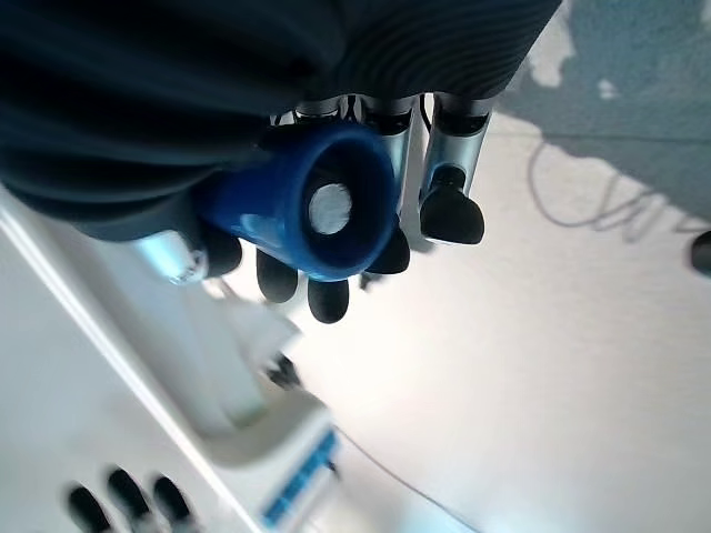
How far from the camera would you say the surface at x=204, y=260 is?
Maybe 9.3 cm.
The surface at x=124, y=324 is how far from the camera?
Maybe 19.7 cm.
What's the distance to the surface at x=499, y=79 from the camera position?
Looks like 9.0 cm.
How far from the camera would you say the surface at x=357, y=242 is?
7.7 cm.
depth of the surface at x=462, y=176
About 14.0 cm.
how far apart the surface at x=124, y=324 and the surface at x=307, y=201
The distance is about 17.6 cm.
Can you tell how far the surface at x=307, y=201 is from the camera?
The surface at x=307, y=201 sits about 6.8 cm away.
